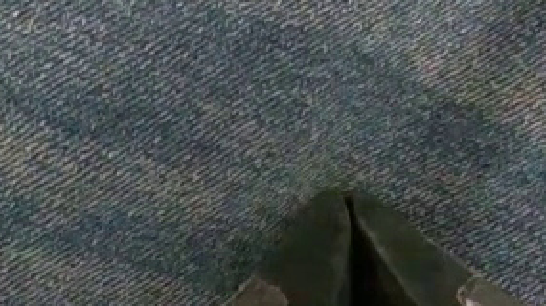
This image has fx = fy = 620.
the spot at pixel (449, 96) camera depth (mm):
106
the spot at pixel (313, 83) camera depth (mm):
107
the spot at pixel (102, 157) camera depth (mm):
105
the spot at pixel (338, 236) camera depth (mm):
89
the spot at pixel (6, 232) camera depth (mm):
104
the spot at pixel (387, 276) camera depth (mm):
78
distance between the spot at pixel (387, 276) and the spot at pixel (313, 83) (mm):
40
